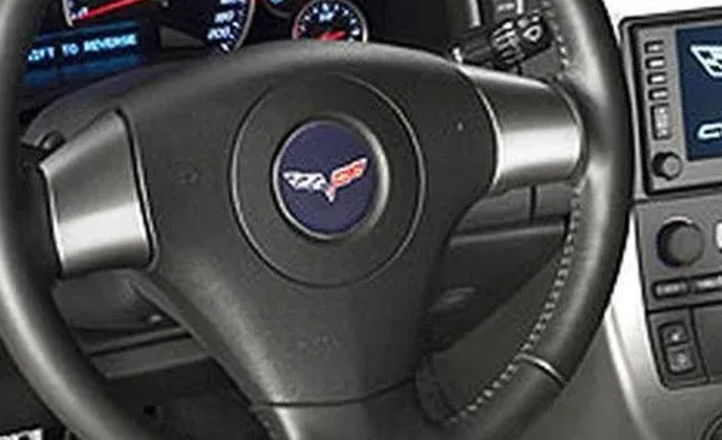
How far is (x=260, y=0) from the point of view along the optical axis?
198cm

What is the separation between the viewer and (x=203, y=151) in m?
1.60

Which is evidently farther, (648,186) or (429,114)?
(648,186)

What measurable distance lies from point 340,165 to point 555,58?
0.37 metres

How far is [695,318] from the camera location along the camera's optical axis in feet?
6.99

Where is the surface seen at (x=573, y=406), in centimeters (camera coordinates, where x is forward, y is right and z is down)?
(218, 18, 16)

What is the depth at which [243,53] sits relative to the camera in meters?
1.64

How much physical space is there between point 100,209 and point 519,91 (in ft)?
1.02

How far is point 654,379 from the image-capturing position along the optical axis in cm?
211

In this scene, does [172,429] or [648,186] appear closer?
[172,429]

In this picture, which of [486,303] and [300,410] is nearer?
[300,410]

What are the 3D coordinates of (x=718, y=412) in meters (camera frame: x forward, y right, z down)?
(2.12, 0.29, 0.16)

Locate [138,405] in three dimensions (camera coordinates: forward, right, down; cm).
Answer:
(199, -17, 14)

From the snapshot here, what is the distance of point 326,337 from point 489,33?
26cm

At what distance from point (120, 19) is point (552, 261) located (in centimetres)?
40

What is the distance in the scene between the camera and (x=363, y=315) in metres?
1.65

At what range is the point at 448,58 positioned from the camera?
69.1 inches

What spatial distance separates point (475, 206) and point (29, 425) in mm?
385

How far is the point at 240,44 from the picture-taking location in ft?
6.51

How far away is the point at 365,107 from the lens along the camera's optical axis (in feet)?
5.42

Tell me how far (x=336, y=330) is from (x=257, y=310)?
2.0 inches
